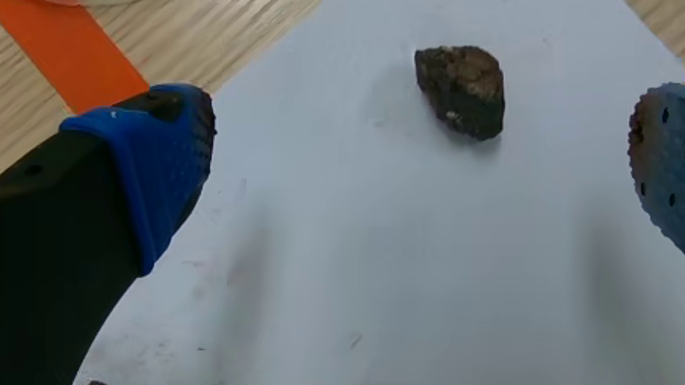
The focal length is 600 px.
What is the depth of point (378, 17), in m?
0.167
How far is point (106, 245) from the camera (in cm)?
8.7
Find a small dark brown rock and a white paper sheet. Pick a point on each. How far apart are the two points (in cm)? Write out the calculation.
Small dark brown rock: pixel (458, 88), depth ≈ 14.5 cm
White paper sheet: pixel (383, 304), depth ≈ 15.7 cm
Offset in the image plane ≈ 5.9 cm
Depth offset = 15.7 - 14.5 = 1.2 cm
Straight-line distance = √(offset in the image plane² + depth offset²) = √(5.9² + 1.2²) = 6.0 cm
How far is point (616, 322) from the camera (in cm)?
16.0
